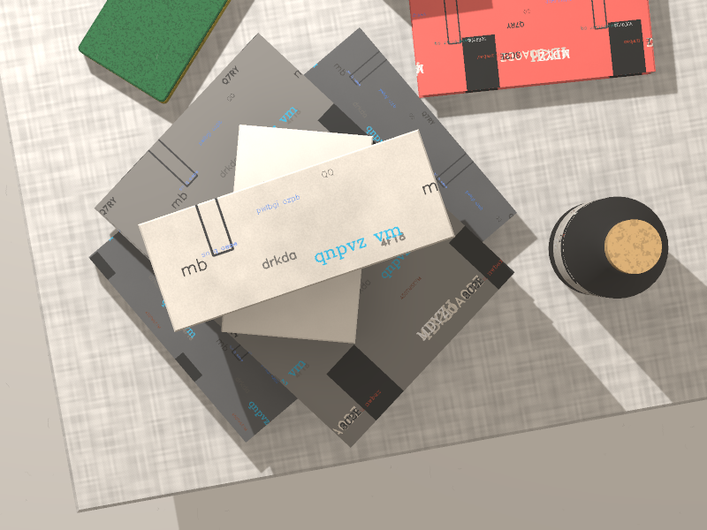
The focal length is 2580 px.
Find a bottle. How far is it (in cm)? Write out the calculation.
Position in the image: (609, 247)
Opposite edges: (608, 197), (608, 297)
Size in pixels = 297 − 197 = 100 px
Real size ≈ 5.8 cm
Depth = focal length × real size / size in pixels = 2580 × 5.8 / 100 = 149.6 cm
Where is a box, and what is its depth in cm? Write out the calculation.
Position in the image: (296, 230)
Opposite edges: (157, 278), (435, 183)
Size in pixels = √((435 − 157)² + (278 − 183)²) = 294 px
Real size ≈ 15.3 cm
Depth = focal length × real size / size in pixels = 2580 × 15.3 / 294 = 134.3 cm
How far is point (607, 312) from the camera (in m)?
1.65
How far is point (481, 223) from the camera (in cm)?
162.5
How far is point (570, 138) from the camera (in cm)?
165.0
